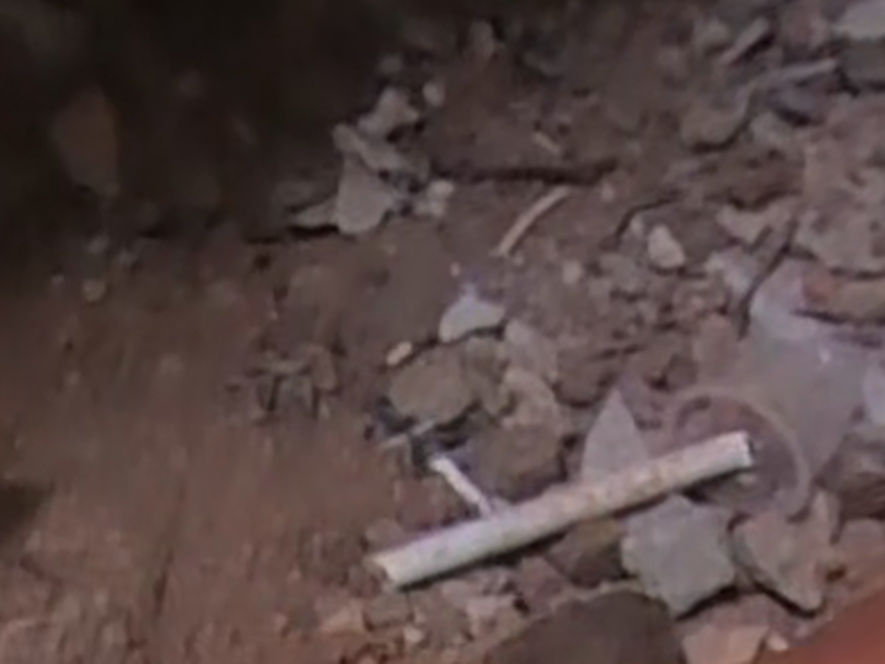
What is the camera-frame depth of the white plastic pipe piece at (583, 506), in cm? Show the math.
Opposite edges: (380, 573), (751, 444)
True size parallel to the image plane: about 17.2 cm
Size in pixels = sqrt((751 - 380)^2 + (573 - 444)^2) = 393 px
Focal length: about 1590 px
Distance from the camera = focal length * true size / size in pixels = 1590 * 17.2 / 393 = 69.6 cm
